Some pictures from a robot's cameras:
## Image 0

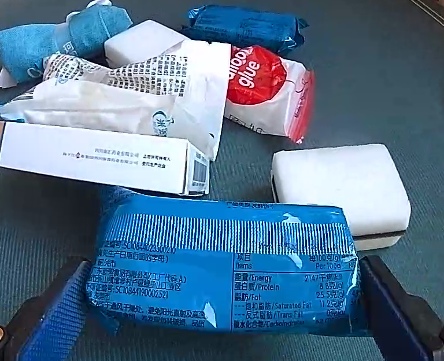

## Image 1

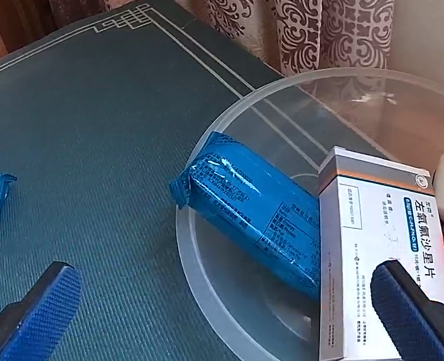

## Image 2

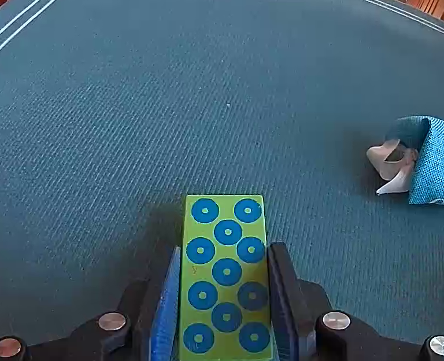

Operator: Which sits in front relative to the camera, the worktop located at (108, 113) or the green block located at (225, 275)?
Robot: The green block
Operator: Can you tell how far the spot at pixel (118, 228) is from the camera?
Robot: 14 centimeters
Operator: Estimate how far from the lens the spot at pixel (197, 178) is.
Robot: 16 centimeters
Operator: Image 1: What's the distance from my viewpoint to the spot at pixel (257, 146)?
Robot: 23 centimeters
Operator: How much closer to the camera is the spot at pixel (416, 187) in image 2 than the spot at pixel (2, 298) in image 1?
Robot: 4 centimeters
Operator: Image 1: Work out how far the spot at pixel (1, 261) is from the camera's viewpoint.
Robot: 21 centimeters
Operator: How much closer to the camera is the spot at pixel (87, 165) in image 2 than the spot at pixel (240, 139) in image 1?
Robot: 6 centimeters
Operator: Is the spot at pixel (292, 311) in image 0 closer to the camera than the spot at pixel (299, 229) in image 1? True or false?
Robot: True
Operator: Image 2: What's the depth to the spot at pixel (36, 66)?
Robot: 19 centimeters
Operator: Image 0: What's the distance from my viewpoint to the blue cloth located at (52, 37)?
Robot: 23 centimeters
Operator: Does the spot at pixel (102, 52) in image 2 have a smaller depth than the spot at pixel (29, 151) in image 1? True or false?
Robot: True
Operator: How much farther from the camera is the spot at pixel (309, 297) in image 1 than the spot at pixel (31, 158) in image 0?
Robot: 4 centimeters
